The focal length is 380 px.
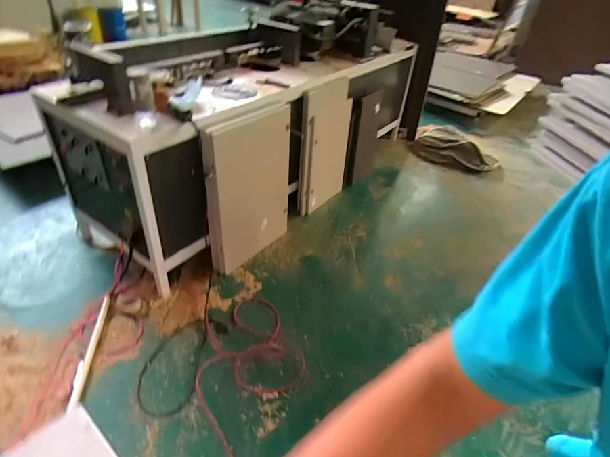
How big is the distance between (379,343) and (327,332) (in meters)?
0.245

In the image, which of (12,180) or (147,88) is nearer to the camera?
(147,88)

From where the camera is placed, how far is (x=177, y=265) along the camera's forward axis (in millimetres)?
1706

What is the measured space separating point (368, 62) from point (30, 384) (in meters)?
2.410

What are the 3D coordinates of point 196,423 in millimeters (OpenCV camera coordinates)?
(-381, 688, 1329)

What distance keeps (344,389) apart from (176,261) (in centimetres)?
90.0

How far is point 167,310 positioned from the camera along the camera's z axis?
168.6 cm

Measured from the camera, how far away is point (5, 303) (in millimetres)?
1711

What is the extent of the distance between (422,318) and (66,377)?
149.3 centimetres

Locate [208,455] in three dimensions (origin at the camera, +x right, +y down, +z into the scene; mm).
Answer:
(-320, 752, 1249)

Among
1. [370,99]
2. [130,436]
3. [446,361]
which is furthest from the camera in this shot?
[370,99]

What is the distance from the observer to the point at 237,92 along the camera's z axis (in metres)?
1.693

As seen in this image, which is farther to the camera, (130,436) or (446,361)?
(130,436)

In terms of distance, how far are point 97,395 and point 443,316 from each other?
141.5cm

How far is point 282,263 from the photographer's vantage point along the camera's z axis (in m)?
1.970

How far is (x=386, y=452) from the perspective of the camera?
1.123ft

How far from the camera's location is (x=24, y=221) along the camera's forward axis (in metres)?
2.125

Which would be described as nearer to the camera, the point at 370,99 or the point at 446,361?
the point at 446,361

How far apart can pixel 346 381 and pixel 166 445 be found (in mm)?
665

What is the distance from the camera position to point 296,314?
1.740 meters

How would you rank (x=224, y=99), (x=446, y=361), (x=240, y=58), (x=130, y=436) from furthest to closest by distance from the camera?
(x=240, y=58) → (x=224, y=99) → (x=130, y=436) → (x=446, y=361)

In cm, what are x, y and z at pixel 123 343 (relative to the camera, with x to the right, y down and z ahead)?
(-74.2, 47.3, 154.4)

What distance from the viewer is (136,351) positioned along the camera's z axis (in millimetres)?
1519
